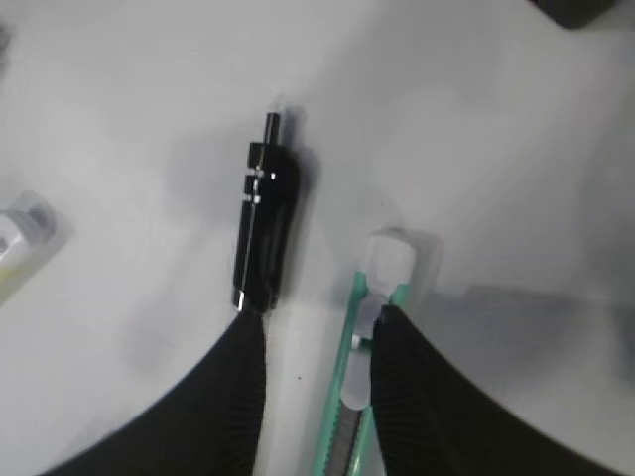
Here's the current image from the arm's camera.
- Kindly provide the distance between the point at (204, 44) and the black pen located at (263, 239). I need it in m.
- 0.060 metres
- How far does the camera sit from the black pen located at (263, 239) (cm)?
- 13.8 centimetres
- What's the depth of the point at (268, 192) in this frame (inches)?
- 5.4 inches
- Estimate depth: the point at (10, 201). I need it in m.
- 0.158 metres
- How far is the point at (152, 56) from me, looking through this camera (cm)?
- 14.7 centimetres
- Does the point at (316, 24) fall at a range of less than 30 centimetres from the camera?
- yes
